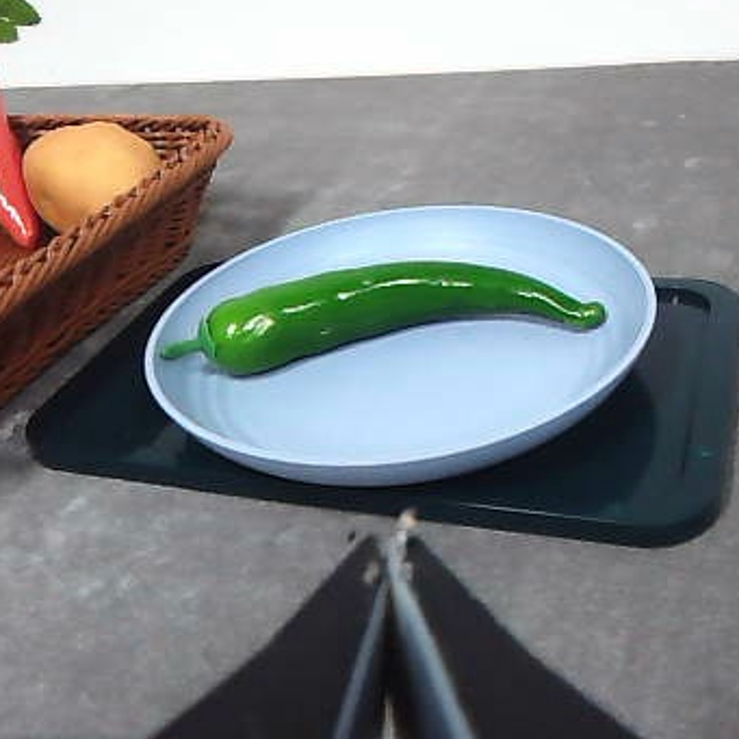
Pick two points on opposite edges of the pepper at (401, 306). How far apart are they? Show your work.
Actual size ≈ 14.7 cm
Endpoints: (197, 335), (554, 286)
Size in pixels = sqrt((554 - 197)^2 + (335 - 286)^2) = 360 px
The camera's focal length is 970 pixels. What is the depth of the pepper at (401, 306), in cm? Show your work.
Distance from the camera = focal length * actual size / size in pixels = 970 * 14.7 / 360 = 39.6 cm
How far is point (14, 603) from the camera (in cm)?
31.6
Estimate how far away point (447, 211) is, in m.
0.46
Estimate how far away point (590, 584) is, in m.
0.29
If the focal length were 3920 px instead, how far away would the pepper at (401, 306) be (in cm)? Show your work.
Distance from the camera = focal length * actual size / size in pixels = 3920 * 14.7 / 360 = 160.1 cm
